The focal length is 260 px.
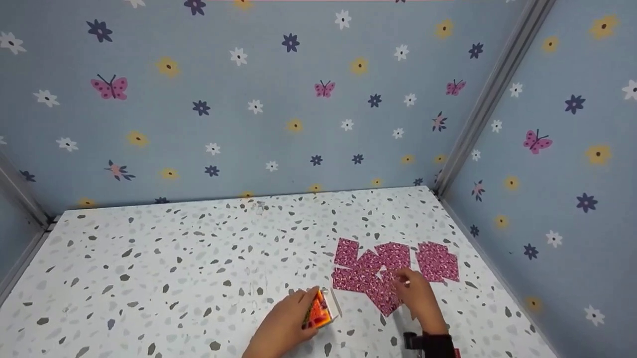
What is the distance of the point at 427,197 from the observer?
0.914m

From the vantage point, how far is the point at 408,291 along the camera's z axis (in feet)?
1.695

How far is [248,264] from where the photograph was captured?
640mm

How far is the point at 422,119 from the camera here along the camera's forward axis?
779 mm

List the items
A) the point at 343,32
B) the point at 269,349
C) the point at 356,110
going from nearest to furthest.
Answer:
the point at 269,349
the point at 343,32
the point at 356,110

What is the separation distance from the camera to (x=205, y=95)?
0.609 meters

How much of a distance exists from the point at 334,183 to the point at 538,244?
56.3 centimetres

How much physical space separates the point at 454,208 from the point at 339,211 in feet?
1.442

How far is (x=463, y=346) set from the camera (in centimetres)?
55.2

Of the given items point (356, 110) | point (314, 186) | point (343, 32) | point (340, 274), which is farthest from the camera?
point (314, 186)

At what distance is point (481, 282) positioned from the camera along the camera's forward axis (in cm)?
67.8

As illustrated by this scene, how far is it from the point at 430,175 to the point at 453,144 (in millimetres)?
134

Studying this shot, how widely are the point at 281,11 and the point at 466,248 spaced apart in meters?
0.766

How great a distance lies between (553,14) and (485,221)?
1.780ft

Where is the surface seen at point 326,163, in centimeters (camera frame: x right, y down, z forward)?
(0.3, -5.9, 80.0)

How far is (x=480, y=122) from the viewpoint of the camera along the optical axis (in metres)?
0.783

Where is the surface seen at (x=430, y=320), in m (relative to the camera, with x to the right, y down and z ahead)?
(0.181, 0.240, 0.455)

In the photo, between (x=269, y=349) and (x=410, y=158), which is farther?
(x=410, y=158)

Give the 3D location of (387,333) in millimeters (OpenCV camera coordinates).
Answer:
(131, 321, 557)

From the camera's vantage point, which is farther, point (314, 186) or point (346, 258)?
point (314, 186)

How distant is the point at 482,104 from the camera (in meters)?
0.760

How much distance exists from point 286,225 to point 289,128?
0.270 m

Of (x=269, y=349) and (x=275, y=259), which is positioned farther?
(x=275, y=259)
